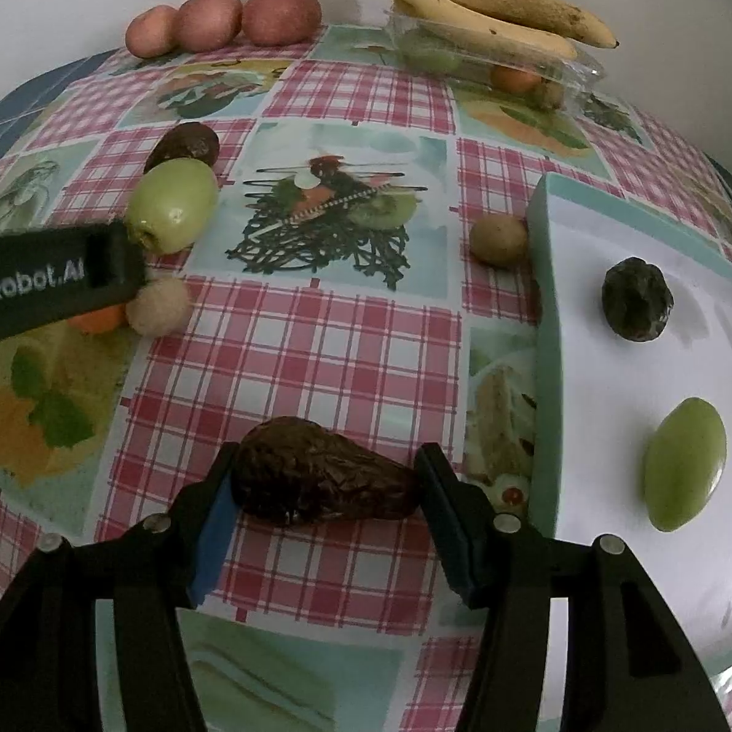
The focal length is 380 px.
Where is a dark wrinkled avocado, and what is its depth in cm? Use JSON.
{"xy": [324, 474], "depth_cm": 10.0}
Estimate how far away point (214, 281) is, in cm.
15.8
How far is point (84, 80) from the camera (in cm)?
28.7
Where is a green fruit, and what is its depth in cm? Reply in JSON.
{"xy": [173, 204], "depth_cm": 13.9}
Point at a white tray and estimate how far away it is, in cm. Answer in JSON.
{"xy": [551, 302], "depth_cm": 12.1}
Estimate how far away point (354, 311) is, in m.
0.150
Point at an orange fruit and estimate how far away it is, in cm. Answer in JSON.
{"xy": [99, 319], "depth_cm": 13.2}
